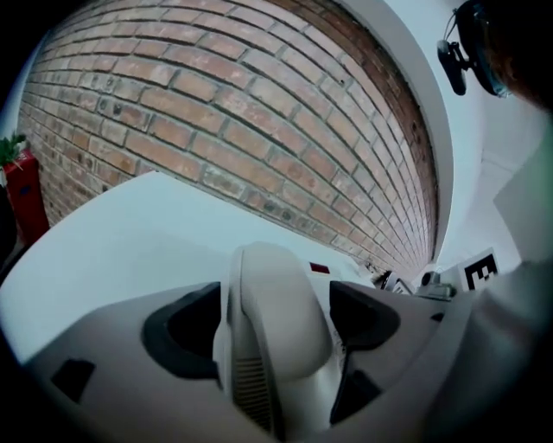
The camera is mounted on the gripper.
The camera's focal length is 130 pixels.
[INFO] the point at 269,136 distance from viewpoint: 26 centimetres.
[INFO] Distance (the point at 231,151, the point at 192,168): 10 centimetres.
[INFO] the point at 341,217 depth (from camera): 43 centimetres.
